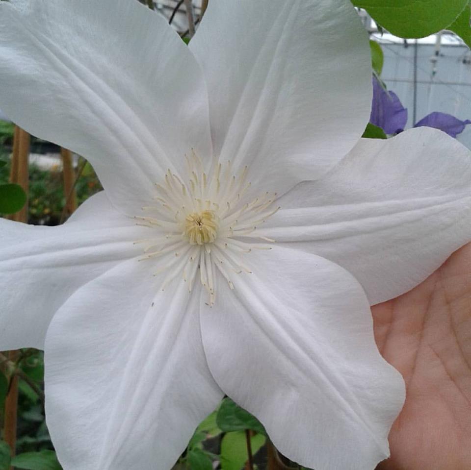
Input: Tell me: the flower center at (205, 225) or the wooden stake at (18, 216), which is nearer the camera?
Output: The flower center.
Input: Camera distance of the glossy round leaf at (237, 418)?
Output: 0.345 meters.
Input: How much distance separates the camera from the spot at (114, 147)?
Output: 0.267 meters.
